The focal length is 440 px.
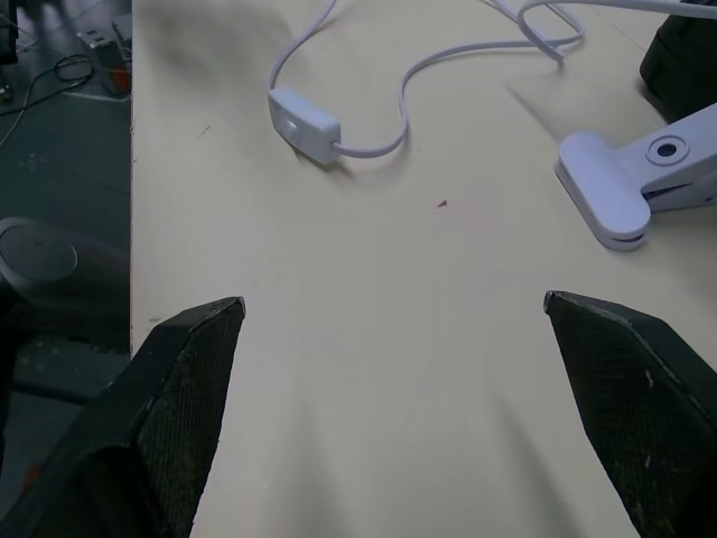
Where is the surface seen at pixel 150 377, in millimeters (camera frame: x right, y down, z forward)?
(-30, 16, 65)

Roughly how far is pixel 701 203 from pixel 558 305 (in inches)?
8.57

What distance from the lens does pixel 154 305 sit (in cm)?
20.8

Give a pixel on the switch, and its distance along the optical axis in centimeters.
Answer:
[301,120], 24.4 centimeters

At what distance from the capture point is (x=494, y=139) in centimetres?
28.4

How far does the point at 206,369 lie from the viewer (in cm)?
7.9

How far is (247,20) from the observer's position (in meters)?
0.35

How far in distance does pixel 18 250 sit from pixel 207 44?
0.708 ft

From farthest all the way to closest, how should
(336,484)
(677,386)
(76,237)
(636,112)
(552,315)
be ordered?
(76,237)
(636,112)
(336,484)
(552,315)
(677,386)

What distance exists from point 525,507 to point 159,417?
0.503 ft

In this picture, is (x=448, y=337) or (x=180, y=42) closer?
(x=448, y=337)

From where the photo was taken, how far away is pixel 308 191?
0.25 metres

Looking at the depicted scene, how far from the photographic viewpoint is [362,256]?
0.23 m

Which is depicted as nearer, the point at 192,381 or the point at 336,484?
the point at 192,381

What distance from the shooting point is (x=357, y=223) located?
0.786 ft

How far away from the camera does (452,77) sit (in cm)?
31.8

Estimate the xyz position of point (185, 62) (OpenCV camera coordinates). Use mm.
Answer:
(-120, -149, 317)

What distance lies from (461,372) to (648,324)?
12.4cm
